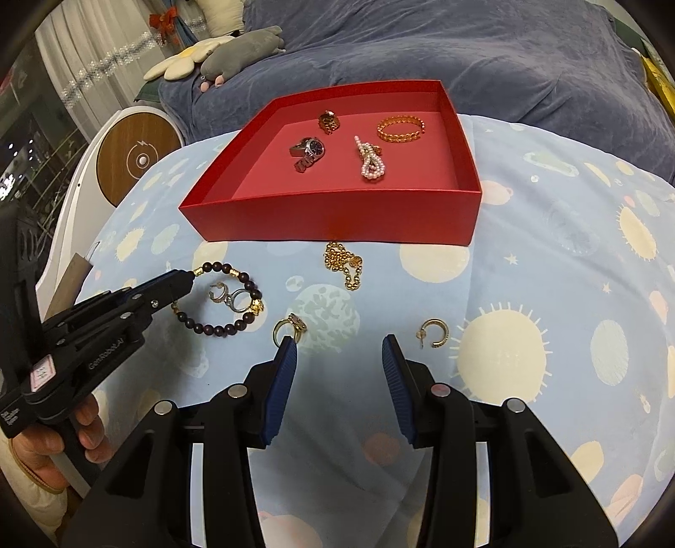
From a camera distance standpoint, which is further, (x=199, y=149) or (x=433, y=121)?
(x=199, y=149)

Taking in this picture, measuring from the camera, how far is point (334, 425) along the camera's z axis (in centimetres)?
12.8

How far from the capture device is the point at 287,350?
0.105 meters

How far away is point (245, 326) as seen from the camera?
0.177m

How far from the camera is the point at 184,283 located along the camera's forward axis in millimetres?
168

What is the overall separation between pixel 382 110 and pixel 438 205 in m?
0.243

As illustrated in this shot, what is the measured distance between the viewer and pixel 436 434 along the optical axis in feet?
0.210

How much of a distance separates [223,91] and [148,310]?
1068 mm

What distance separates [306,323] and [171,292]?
3.87 inches

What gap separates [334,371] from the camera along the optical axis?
0.147 m

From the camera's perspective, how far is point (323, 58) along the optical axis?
0.657 meters

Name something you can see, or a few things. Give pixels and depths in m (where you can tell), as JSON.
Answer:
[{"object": "gold ring", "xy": [289, 326]}, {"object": "watch", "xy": [307, 152], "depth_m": 0.261}, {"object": "silver ring", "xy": [240, 302]}, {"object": "gold chain", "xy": [344, 263]}, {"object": "gold hoop earring", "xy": [434, 332]}, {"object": "pearl strand", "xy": [371, 162]}]

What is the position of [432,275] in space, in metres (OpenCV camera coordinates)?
(0.063, 0.001, 0.165)

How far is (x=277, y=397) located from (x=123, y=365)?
223 mm

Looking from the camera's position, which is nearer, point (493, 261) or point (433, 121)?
point (493, 261)

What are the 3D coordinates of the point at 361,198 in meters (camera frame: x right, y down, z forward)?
(0.014, -0.046, 0.154)

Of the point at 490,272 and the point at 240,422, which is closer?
the point at 240,422

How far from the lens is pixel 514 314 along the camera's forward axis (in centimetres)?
13.5
